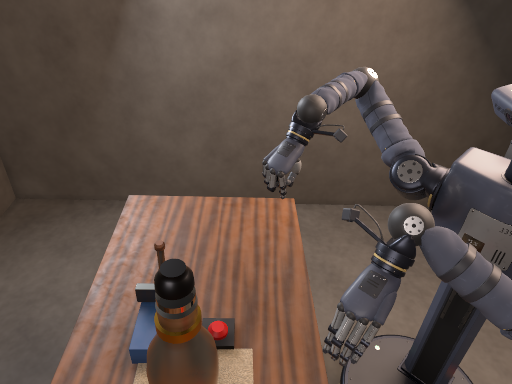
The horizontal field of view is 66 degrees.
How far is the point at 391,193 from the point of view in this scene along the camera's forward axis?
285.6cm

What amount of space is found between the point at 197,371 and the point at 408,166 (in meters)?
0.708

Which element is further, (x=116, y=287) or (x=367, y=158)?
(x=367, y=158)

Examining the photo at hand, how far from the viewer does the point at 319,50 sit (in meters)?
2.260

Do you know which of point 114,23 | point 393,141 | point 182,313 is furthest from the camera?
point 114,23

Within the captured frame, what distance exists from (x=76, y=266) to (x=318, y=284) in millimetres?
1409

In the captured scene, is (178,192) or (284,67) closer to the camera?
(284,67)

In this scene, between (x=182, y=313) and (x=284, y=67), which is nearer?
(x=182, y=313)

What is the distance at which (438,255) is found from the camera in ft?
2.015

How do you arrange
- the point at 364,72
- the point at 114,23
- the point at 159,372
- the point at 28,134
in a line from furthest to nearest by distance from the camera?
1. the point at 28,134
2. the point at 114,23
3. the point at 364,72
4. the point at 159,372

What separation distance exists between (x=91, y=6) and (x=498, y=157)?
6.794 ft

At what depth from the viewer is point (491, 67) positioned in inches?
92.33

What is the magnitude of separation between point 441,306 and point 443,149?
1.647 meters

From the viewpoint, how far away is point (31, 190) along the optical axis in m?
2.754

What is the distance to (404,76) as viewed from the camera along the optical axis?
2362mm

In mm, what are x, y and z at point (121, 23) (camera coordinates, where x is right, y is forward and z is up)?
(-738, 2148, 925)

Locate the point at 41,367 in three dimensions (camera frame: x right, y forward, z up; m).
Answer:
(-0.969, 1.767, -0.793)

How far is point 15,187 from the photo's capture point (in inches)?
107.71

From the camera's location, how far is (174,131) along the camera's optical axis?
2526 millimetres

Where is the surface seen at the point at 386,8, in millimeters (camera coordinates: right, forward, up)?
(715, 2142, 1005)

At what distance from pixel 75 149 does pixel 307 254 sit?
5.447 ft

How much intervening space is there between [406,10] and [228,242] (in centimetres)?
170.1

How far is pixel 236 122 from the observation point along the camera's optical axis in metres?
2.502
